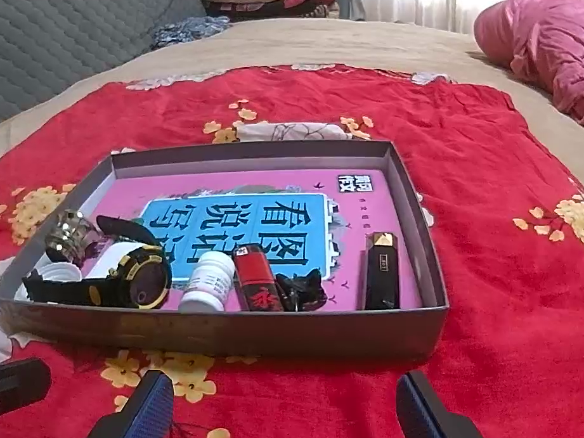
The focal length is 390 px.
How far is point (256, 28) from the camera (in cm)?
131.8
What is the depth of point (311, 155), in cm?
37.7
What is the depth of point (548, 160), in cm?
41.1
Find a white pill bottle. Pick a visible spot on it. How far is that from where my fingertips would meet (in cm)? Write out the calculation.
Where the fingertips would meet: at (290, 381), depth ≈ 12.9 cm
White pill bottle: at (208, 286), depth ≈ 22.3 cm
Forward = object depth − fingertip depth = 22.3 − 12.9 = 9.4 cm
Right of the fingertips ≈ -4.7 cm
Down from the fingertips ≈ -2.9 cm
Straight-line distance = √(forward² + right² + down²) = √(9.4² + (-4.7)² + (-2.9)²) = 10.9 cm
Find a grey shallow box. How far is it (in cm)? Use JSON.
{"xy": [349, 335], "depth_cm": 20.6}
